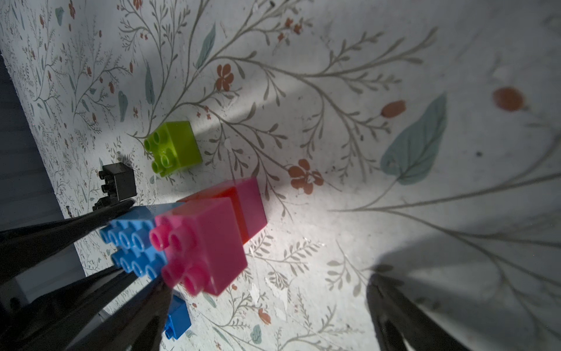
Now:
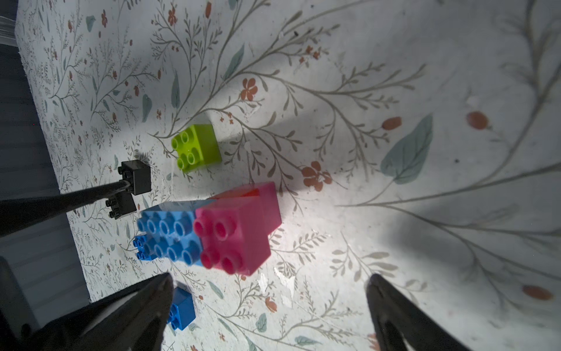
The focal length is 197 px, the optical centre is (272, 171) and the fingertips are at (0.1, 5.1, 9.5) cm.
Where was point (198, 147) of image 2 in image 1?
[172, 148]
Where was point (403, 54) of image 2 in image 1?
[406, 18]
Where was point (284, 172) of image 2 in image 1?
[269, 172]
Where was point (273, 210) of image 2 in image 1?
[259, 215]
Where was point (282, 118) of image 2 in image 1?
[263, 110]
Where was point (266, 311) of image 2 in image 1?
[260, 323]
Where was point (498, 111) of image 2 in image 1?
[538, 85]
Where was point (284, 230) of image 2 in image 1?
[273, 237]
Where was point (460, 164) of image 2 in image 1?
[484, 158]
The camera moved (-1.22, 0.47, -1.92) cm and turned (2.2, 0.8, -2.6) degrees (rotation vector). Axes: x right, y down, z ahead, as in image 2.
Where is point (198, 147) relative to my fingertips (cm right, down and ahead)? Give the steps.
Match in image 1: (172, 148)
Lens distortion: small
With the camera's turn undone = (172, 148) rotated by (-2.2, -0.8, 2.6) degrees = (170, 151)
Disparity in x = 170 - 198 = -28 px
Pixels from centre = 170 - 272 = -102 px
Depth = (focal length * move right - pixels from centre * move ahead) / disparity = (197 * (-1.22) - (-102) * (-1.92)) / (-28) = (-240.34 - 195.84) / (-28) = -436.18 / (-28) = 15.6 cm
Right of the camera = (x - centre x) * depth / focal length = (198 - 272) * 15.6 / 197 = -5.9 cm
Down from the camera = (y - centre y) * depth / focal length = (147 - 171) * 15.6 / 197 = -1.9 cm
Offset = (right, down, depth) - fingertips = (-5.9, -1.9, 15.6) - (0.1, 5.1, 9.5) = (-6.0, -7.0, 6.1) cm
Is that point where the fingertips would close? no
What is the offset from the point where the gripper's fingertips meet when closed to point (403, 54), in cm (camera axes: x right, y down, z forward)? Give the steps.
Match in image 1: (406, 18)
Lens distortion: small
With the camera's turn undone = (406, 18) rotated by (-2.2, -0.8, 2.6) degrees = (405, 37)
Disparity in y = 37 - 54 = -17 px
Pixels from centre = 37 - 171 = -134 px
Depth = (focal length * move down - pixels from centre * move ahead) / disparity = (197 * 0.47 - (-134) * (-1.92)) / (-17) = (92.59 - 257.28) / (-17) = -164.69 / (-17) = 9.7 cm
Right of the camera: about 6.5 cm
Down from the camera: about -5.4 cm
Offset = (right, down, depth) - fingertips = (6.5, -5.4, 9.7) - (0.1, 5.1, 9.5) = (6.4, -10.5, 0.2) cm
Is that point where the fingertips would close? no
